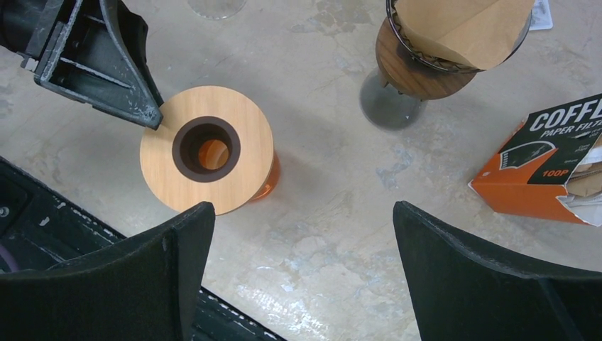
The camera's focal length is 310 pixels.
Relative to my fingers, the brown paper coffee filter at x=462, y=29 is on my right.
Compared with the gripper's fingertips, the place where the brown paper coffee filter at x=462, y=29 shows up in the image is higher.
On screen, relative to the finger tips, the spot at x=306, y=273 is lower.
